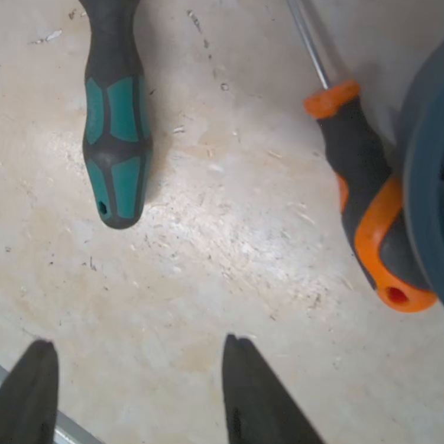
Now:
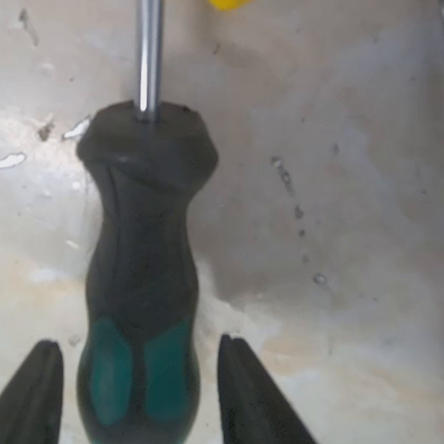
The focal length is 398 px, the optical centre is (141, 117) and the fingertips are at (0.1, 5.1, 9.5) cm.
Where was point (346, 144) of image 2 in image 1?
out of view
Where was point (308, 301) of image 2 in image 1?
[220, 103]
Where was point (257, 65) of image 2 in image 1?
out of view
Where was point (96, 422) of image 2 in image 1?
[87, 145]
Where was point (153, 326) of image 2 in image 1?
[112, 78]
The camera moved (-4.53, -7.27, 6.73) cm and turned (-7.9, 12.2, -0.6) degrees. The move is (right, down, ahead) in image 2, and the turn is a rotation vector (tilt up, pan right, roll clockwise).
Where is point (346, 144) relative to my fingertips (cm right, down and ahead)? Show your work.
Same point in image 1: out of view, so can't triangulate
Depth: about 8.9 cm
Right of the camera = (x - centre x) * depth / focal length = (346 - 141) * 8.9 / 398 = 4.6 cm
Down from the camera = (y - centre y) * depth / focal length = (144 - 117) * 8.9 / 398 = 0.6 cm
Offset = (right, down, depth) - fingertips = (4.6, 0.6, 8.9) - (0.1, 5.1, 9.5) = (4.5, -4.5, -0.6) cm
Between the fingers? no
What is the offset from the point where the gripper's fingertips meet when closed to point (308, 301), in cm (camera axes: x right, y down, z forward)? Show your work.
Same point in image 1: (220, 103)
Lens distortion: small
With the camera's turn undone = (220, 103) rotated by (7.9, -12.2, 0.6) degrees = (135, 48)
Shift in y = 48 - 301 = -253 px
Pixels from centre = 48 - 117 = -69 px
Depth = (focal length * move down - pixels from centre * move ahead) / shift = (398 * (-7.27) - (-69) * 6.73) / (-253) = (-2893.46 - (-464.37)) / (-253) = -2429.09 / (-253) = 9.6 cm
Right of the camera: about 4.0 cm
Down from the camera: about 4.1 cm
Offset = (right, down, depth) - fingertips = (4.0, 4.1, 9.6) - (0.1, 5.1, 9.5) = (3.9, -1.0, 0.1) cm
Between the fingers? maybe
